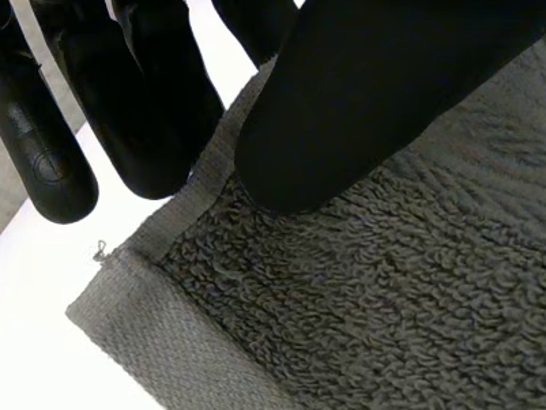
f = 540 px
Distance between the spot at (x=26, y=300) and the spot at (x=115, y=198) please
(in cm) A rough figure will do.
10

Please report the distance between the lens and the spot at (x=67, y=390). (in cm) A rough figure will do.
26

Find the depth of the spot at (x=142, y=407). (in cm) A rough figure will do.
21

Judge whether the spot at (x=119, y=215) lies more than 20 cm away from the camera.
yes

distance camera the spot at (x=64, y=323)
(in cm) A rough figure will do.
30

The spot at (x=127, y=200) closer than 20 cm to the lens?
no

